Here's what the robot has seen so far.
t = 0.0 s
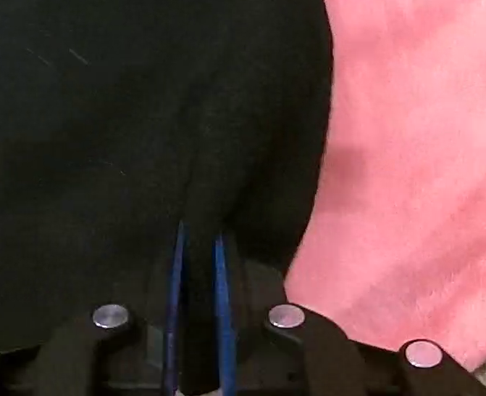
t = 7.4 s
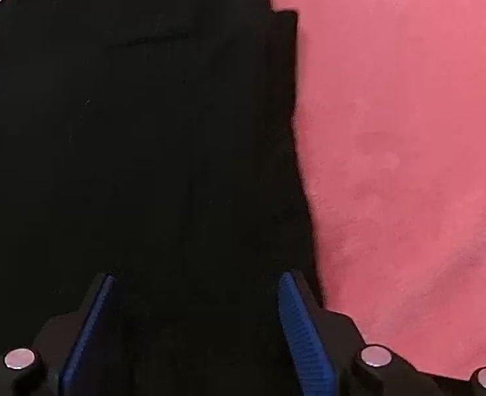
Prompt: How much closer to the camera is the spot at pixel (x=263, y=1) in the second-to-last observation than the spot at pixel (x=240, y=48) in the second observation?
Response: 0.043m

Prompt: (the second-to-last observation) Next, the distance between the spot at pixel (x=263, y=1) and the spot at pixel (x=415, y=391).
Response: about 0.131m

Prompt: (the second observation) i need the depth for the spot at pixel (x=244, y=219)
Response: about 0.154m

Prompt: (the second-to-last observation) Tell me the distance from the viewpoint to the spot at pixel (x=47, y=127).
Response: about 0.147m

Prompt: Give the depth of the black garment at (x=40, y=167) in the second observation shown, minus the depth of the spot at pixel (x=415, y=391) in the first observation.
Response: 0.101m

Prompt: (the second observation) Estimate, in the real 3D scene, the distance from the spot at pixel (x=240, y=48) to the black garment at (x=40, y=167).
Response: about 0.110m

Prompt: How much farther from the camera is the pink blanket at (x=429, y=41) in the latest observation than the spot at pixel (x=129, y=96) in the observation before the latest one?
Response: 0.055m

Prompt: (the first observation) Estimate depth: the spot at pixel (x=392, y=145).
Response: about 0.154m

